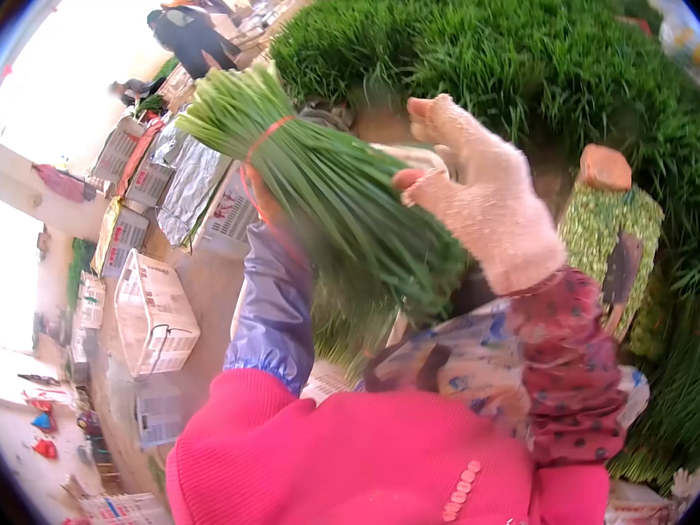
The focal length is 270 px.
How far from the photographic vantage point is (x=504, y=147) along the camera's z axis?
14.7 cm

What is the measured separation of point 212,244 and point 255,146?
1.303m

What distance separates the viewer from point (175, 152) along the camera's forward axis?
1.146 metres

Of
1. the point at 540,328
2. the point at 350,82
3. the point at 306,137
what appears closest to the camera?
the point at 540,328

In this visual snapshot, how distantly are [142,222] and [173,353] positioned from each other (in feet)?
4.683

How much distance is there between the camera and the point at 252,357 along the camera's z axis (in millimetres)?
278

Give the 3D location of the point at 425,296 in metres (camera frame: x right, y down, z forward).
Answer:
(0.108, 0.049, 0.374)

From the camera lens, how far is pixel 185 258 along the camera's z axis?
4.778 ft

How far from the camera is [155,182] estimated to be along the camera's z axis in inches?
69.75

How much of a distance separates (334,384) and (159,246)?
183.5 centimetres

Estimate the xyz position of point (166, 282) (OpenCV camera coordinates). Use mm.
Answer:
(-1076, 122, 1307)

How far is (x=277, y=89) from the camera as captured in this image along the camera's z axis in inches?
11.99

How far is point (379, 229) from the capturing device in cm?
33.8

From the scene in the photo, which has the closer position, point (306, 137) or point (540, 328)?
point (540, 328)

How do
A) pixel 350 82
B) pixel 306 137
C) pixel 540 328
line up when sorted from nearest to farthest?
pixel 540 328
pixel 306 137
pixel 350 82

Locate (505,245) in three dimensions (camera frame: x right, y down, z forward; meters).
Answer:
(0.103, -0.011, 0.158)

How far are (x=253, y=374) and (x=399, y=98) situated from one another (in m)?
1.141

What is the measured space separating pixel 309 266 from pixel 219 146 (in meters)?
0.206

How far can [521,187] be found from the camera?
0.148 metres

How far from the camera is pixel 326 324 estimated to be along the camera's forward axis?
0.783m

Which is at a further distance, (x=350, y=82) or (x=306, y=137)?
(x=350, y=82)

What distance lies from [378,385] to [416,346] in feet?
0.298
